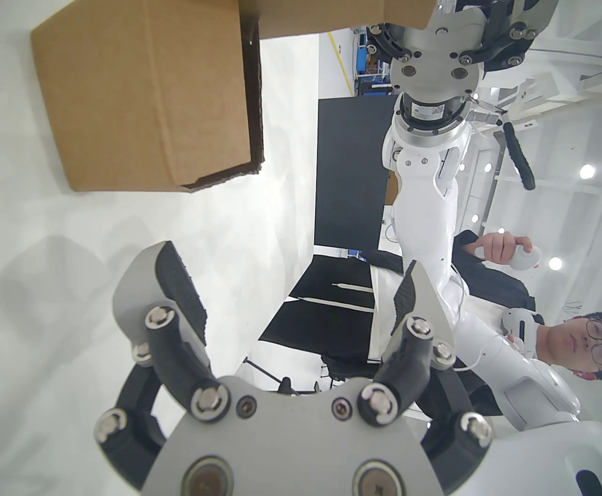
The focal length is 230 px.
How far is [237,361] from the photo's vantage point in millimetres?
325

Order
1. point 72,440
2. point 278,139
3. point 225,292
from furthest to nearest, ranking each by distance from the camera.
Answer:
point 278,139
point 225,292
point 72,440

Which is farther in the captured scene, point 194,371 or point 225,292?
point 225,292

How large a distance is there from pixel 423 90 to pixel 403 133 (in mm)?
61

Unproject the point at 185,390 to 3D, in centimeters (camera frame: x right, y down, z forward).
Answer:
(-3.1, 3.9, 6.2)

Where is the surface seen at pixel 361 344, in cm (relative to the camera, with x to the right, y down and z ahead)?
(20.6, 28.4, 67.8)

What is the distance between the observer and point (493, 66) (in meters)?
0.15

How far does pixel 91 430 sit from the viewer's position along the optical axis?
138mm

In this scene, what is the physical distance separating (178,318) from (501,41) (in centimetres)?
24.6

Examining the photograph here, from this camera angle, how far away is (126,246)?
15.7 cm

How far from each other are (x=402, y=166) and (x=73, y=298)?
0.35 m

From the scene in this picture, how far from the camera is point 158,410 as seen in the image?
19.4cm

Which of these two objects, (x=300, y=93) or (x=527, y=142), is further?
(x=527, y=142)

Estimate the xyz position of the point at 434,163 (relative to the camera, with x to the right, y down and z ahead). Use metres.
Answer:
(0.171, -0.107, 0.268)

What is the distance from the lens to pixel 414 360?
0.07 metres

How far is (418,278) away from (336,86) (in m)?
4.88

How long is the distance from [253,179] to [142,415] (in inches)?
11.41

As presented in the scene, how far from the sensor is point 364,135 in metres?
1.03

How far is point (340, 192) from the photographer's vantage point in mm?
1140

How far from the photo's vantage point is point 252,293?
0.35 m

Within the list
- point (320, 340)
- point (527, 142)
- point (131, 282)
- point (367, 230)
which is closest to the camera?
point (131, 282)

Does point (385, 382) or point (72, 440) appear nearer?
point (385, 382)

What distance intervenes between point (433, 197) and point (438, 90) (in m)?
0.14
